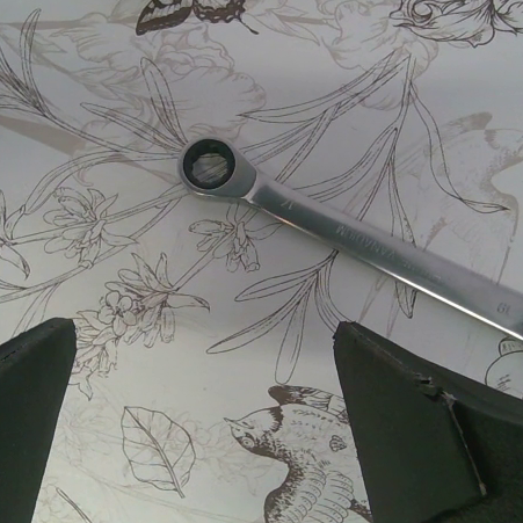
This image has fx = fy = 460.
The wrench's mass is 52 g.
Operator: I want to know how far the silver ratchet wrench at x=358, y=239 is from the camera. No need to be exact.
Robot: About 0.22 meters.
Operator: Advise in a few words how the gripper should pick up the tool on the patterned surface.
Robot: Grip it across the shaft.
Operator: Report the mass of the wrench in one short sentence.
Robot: The wrench has a mass of 52 g.
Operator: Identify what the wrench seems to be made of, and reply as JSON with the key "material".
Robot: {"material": "metal"}
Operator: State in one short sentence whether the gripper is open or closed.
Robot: The gripper is open.
